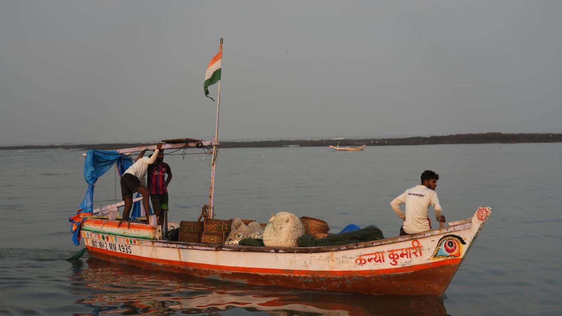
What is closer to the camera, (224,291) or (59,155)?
(224,291)

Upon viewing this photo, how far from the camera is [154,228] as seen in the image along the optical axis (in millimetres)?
9578

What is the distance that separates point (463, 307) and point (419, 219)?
1.63m

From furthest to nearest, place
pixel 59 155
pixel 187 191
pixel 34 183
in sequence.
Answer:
1. pixel 59 155
2. pixel 34 183
3. pixel 187 191

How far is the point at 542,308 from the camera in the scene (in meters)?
7.84

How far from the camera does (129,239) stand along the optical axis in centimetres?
1004

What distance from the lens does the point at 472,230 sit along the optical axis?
703cm

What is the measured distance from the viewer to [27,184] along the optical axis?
2811 centimetres

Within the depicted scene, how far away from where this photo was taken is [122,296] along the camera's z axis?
334 inches

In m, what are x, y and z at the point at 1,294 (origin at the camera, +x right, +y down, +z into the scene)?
(-4.82, 2.36, 8.57)

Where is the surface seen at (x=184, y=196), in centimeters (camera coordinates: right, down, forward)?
(-428, 171, 2212)

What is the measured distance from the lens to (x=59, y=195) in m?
23.4

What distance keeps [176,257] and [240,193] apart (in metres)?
13.3

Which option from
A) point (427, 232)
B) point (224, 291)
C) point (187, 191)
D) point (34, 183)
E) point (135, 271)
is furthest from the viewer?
point (34, 183)

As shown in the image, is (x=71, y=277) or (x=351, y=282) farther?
(x=71, y=277)

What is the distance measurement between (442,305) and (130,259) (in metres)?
6.13

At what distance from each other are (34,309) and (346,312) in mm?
4892

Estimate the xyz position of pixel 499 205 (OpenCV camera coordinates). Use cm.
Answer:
(790, 170, 1797)

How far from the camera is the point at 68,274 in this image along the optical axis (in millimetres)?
10148

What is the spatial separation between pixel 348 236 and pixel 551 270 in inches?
180

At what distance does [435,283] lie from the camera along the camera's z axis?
24.8ft

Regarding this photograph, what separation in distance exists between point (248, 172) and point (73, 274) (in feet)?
82.0
